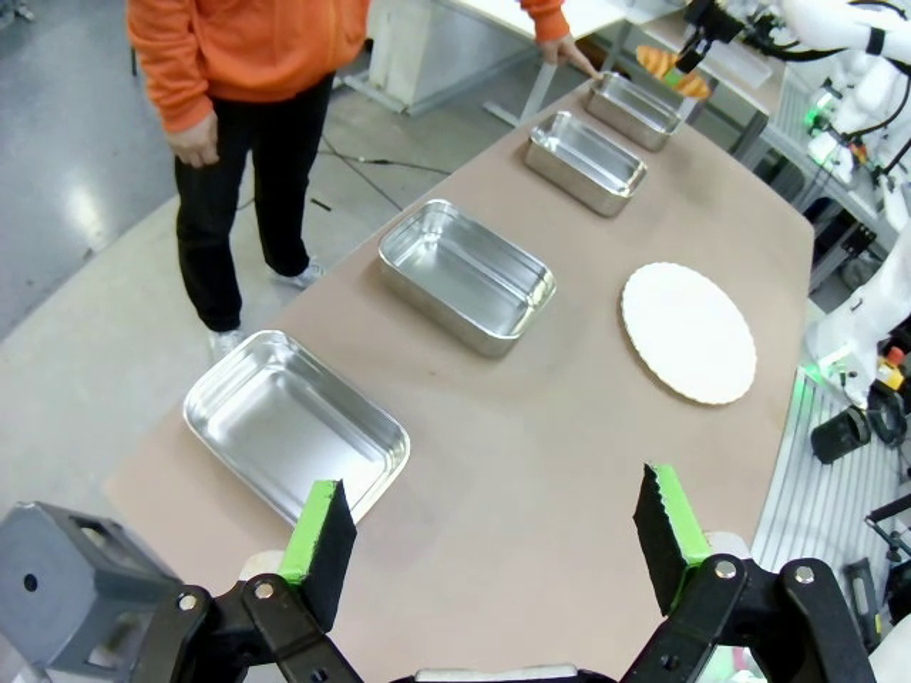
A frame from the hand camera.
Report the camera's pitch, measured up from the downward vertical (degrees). 34°
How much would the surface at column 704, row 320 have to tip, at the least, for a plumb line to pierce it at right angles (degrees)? 2°
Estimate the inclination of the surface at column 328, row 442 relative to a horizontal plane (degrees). 7°
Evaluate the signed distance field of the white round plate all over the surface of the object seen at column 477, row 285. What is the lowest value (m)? 0.113 m
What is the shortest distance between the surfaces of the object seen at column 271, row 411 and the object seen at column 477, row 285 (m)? 0.126 m
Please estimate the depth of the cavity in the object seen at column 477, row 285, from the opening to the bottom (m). 0.047 m
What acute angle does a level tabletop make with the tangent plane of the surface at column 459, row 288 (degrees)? 2°
